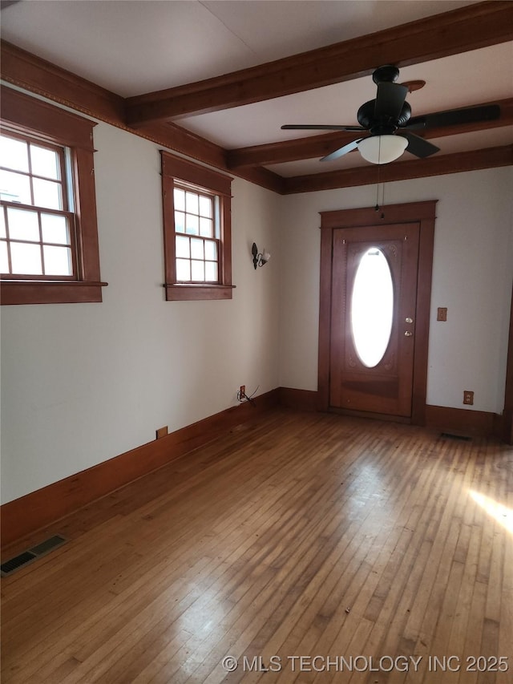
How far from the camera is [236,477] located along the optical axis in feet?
10.8

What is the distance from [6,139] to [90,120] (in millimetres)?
579

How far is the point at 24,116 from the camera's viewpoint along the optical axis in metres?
2.36

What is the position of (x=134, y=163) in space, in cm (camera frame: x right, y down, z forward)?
(-92, -133, 310)

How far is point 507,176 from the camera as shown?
3.95m

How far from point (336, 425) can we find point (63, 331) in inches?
120

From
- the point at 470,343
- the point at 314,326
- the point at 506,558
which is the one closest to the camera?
the point at 506,558

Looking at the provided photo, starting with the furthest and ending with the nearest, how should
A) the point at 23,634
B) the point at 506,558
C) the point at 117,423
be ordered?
the point at 117,423 > the point at 506,558 > the point at 23,634

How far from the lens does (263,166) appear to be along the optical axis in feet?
14.5

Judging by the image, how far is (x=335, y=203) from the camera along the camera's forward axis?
479 centimetres

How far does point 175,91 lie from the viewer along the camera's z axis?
276 centimetres

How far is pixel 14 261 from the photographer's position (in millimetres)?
2410

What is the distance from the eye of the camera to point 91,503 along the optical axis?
2.88 metres

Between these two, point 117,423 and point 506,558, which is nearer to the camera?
point 506,558

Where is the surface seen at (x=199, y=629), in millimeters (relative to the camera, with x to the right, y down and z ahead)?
(-249, 1264, 1819)

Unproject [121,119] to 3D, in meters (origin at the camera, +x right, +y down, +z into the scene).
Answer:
(-0.96, -1.58, 2.94)

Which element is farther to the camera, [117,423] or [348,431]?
[348,431]

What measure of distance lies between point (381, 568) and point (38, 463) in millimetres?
2090

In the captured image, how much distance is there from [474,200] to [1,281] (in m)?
4.15

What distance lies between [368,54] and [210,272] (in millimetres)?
2308

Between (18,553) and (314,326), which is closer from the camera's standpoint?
(18,553)

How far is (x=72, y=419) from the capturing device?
9.02 ft

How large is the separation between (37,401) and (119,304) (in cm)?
89
